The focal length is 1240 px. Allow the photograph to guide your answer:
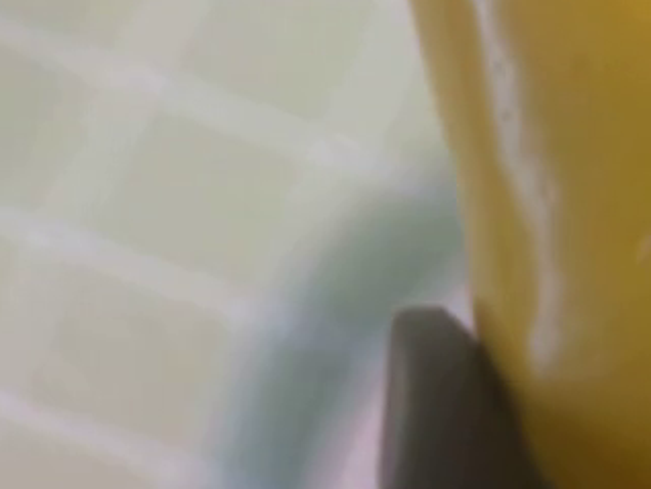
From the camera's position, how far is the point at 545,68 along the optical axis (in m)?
0.098

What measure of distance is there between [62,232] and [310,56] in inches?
2.61

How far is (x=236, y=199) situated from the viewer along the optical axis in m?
0.270

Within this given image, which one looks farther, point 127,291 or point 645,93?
point 127,291

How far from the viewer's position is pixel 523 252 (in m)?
0.102

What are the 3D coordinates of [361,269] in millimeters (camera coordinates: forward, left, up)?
(275, -8, -5)

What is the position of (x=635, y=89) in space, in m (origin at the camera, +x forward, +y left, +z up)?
(0.096, -0.023, 0.012)

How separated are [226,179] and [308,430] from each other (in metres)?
0.059

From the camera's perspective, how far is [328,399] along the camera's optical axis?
0.278 m

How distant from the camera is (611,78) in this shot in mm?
96

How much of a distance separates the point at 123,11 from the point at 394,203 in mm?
72

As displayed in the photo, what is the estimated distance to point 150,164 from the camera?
268 mm

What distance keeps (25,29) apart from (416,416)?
18.8cm

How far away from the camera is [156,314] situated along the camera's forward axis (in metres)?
0.273

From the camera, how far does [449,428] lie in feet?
0.311

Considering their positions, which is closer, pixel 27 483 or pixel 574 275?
pixel 574 275
